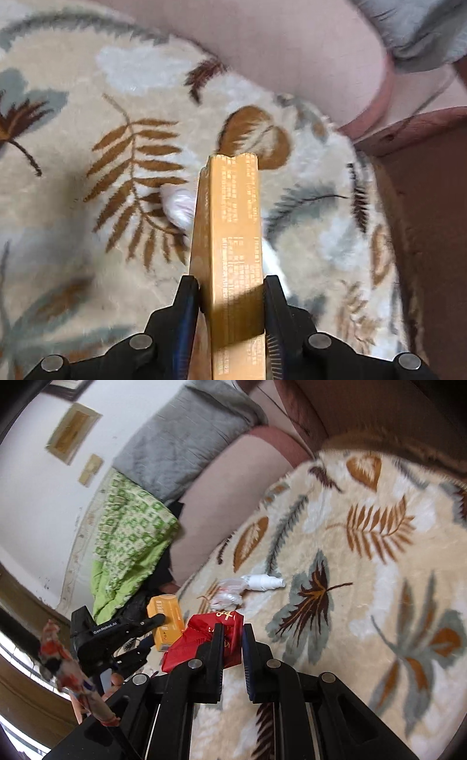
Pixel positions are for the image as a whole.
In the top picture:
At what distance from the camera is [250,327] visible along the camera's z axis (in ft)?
0.342

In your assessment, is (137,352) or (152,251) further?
(152,251)

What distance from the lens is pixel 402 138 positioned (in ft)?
2.331

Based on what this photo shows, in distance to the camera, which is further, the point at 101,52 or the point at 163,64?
the point at 163,64

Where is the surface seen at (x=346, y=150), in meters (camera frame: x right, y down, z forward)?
(0.250, -0.089, 0.624)

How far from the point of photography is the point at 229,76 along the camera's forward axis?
1.438 ft

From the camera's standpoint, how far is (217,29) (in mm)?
404

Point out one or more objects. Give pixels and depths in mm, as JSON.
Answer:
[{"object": "flat orange cardboard box", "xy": [232, 273], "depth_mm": 104}]

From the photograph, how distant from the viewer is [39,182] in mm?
190

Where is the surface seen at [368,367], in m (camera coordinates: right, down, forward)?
(0.039, 0.050, 0.068)

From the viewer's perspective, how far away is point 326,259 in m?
0.401

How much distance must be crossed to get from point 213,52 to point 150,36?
0.115m

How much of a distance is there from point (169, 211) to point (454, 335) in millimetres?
716

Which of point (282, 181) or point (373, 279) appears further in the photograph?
point (373, 279)

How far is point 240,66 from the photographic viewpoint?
0.468m

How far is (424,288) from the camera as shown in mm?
598

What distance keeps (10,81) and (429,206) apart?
0.861 metres

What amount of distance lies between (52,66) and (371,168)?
69.1 centimetres
